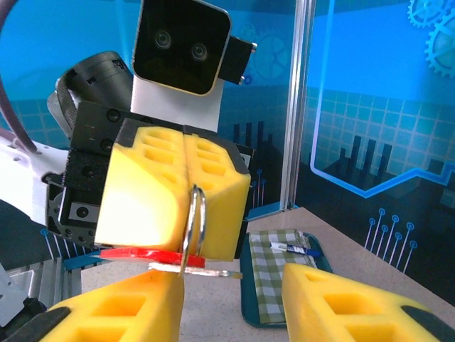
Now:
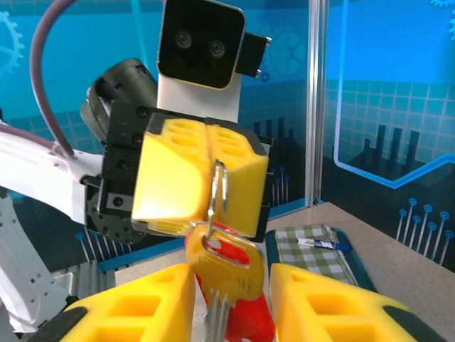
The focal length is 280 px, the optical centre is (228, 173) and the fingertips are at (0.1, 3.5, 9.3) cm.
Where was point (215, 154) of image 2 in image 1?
[192, 173]
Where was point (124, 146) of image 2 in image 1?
[91, 152]
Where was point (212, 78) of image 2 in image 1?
[193, 82]
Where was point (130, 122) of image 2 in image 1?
[99, 125]
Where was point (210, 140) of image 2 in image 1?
[187, 154]
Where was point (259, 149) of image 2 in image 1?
[241, 165]
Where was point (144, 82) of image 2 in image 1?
[121, 78]
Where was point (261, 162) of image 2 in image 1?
[243, 182]
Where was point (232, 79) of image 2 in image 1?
[214, 85]
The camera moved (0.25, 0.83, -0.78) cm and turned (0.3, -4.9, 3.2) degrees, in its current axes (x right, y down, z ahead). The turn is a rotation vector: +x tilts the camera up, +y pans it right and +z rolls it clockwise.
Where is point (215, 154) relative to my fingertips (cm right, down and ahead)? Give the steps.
Same point in image 1: (192, 173)
Lens distortion: small
Without the rotation = (192, 173) rotated by (-0.3, 4.9, -3.2) degrees = (216, 176)
Disparity in y = 176 - 154 = 22 px
Pixels from centre = 176 - 173 = 3 px
Depth = (focal length * move down - pixels from centre * move ahead) / disparity = (280 * 0.83 - 3 * (-0.78)) / 22 = (232.4 - (-2.34)) / 22 = 234.74 / 22 = 10.7 cm
Right of the camera = (x - centre x) * depth / focal length = (215 - 228) * 10.7 / 280 = -0.5 cm
Down from the camera = (y - centre y) * depth / focal length = (154 - 173) * 10.7 / 280 = -0.7 cm
Offset = (right, down, depth) - fingertips = (-0.5, -0.7, 10.7) - (0.1, 3.5, 9.3) = (-0.6, -4.2, 1.4) cm
Between the fingers? no
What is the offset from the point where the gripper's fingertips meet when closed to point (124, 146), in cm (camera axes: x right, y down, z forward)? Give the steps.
Same point in image 1: (91, 152)
Lens distortion: small
Without the rotation = (91, 152) rotated by (-0.3, 4.9, -3.2) degrees = (119, 161)
Disparity in y = 161 - 146 = 15 px
Pixels from centre = 161 - 173 = -12 px
Depth = (focal length * move down - pixels from centre * move ahead) / disparity = (280 * 0.83 - (-12) * (-0.78)) / 15 = (232.4 - 9.36) / 15 = 223.04 / 15 = 14.9 cm
Right of the camera = (x - centre x) * depth / focal length = (124 - 228) * 14.9 / 280 = -5.5 cm
Down from the camera = (y - centre y) * depth / focal length = (146 - 173) * 14.9 / 280 = -1.4 cm
Offset = (right, down, depth) - fingertips = (-5.5, -1.4, 14.9) - (0.1, 3.5, 9.3) = (-5.6, -4.9, 5.6) cm
Between the fingers? no
